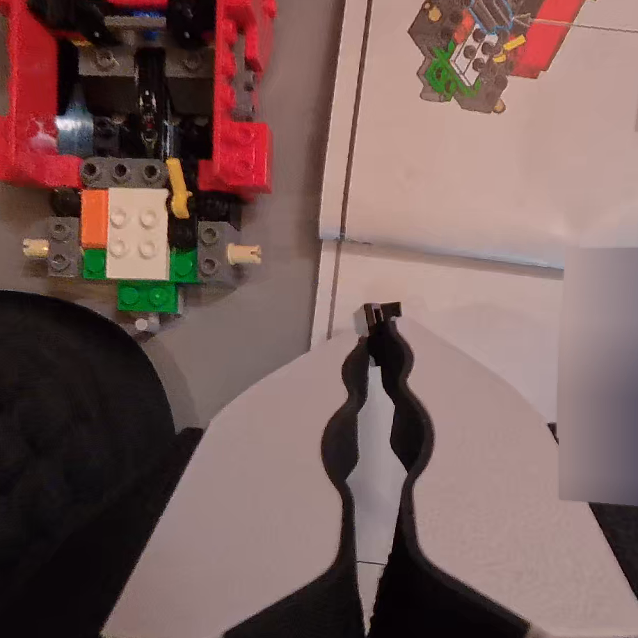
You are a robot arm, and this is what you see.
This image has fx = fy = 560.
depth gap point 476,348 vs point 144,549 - 8.2 centimetres
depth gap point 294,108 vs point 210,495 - 8.9 centimetres
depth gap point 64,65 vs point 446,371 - 7.2 centimetres
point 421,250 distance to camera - 15.8 centimetres
